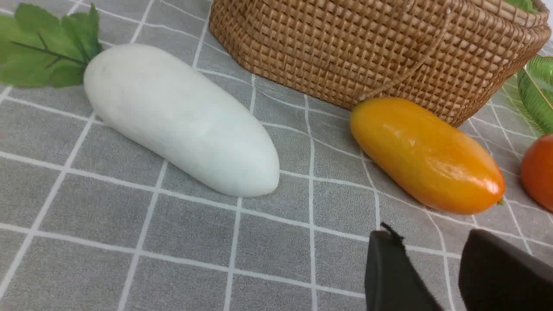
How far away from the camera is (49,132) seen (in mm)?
216

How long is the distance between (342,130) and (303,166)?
0.213 feet

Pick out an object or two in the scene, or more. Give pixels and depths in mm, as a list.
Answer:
- mango (426, 156): 262 mm

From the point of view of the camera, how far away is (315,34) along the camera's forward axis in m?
0.295

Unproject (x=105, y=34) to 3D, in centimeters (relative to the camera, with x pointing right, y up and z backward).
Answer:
(-12.8, 9.2, -28.8)

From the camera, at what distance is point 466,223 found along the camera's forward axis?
0.310m

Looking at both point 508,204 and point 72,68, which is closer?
point 72,68

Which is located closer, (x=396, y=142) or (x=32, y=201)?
(x=32, y=201)

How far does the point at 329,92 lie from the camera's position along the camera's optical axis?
32.7 centimetres

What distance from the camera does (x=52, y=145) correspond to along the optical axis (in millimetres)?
211

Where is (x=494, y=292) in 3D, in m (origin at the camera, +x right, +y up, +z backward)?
(0.056, -0.034, -0.101)

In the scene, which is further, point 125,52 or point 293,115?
point 293,115

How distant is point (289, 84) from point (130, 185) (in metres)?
0.163

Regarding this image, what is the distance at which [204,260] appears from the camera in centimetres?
20.3

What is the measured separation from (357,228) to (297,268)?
58 mm

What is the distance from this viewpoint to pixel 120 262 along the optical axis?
185 mm

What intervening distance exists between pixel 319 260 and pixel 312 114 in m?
0.134

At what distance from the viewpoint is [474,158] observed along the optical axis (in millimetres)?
266
